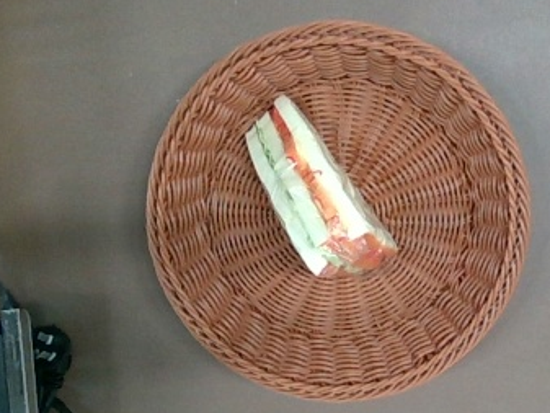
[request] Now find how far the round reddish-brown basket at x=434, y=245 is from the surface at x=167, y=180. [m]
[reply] Around 0.220 meters
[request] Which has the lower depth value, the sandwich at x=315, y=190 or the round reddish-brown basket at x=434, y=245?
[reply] The sandwich
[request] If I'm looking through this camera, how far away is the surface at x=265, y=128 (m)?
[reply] Around 0.498 meters
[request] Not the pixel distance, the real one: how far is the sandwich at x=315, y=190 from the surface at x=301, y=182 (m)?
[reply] Around 0.015 meters
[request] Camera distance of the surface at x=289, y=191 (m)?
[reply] Around 0.449 meters
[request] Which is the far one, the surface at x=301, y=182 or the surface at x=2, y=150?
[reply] The surface at x=2, y=150
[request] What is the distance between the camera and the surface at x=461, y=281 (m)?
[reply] Around 0.510 meters
